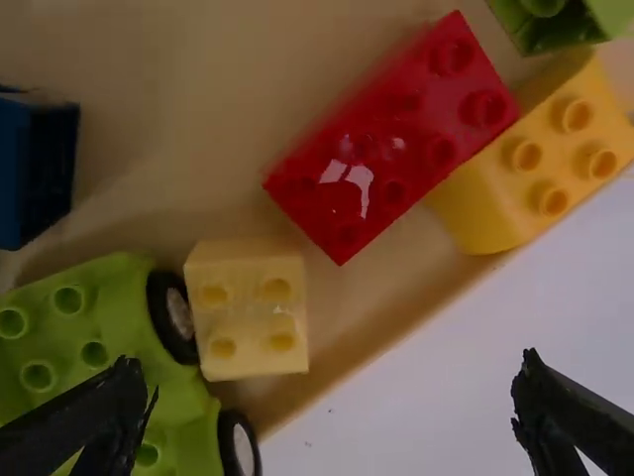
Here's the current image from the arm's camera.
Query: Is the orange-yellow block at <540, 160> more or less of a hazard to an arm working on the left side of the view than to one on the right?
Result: Less.
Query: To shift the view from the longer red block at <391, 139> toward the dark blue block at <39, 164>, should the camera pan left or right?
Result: Left.
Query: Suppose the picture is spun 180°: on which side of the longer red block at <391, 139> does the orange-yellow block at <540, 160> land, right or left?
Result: Left.
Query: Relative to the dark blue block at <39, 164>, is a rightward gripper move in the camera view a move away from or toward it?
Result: Away from.
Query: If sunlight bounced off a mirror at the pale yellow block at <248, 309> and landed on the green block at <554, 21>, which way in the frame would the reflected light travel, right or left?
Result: Right.
